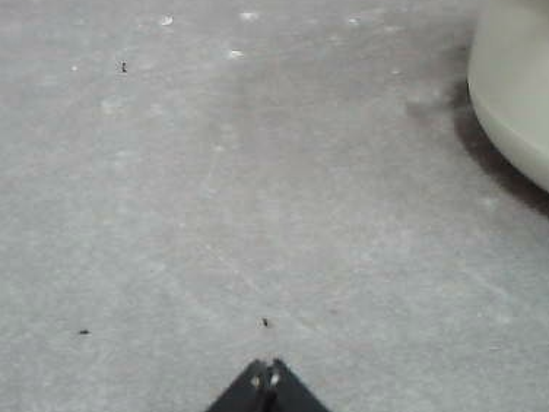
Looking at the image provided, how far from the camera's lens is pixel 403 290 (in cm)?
28.1

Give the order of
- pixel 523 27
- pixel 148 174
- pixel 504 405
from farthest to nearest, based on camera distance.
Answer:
pixel 148 174, pixel 523 27, pixel 504 405

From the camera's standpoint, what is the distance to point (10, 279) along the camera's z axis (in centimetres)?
28.9

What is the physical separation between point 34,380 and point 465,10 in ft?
1.413

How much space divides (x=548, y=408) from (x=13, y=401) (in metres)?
0.191

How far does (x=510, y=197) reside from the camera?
333mm

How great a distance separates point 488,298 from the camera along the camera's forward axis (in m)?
0.276

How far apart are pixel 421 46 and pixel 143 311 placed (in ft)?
1.003

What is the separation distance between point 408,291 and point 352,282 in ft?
0.078

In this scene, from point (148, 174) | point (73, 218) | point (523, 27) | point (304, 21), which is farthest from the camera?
point (304, 21)

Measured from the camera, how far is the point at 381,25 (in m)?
0.513

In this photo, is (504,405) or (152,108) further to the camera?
(152,108)

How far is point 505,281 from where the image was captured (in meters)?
0.285

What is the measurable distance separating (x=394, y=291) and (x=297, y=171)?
100 millimetres

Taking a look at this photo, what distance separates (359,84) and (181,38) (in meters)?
0.146

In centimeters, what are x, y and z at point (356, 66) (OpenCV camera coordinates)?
(5.6, -9.4, 45.7)

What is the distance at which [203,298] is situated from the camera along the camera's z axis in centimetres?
27.8

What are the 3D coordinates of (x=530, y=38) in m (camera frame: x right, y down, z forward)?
(0.109, -0.071, 0.289)

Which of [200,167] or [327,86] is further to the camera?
[327,86]

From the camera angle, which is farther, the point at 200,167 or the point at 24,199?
the point at 200,167

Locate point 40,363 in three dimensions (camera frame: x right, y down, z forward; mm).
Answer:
(-90, 60, 251)

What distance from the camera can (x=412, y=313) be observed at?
0.270 m

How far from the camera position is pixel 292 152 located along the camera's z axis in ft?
1.218
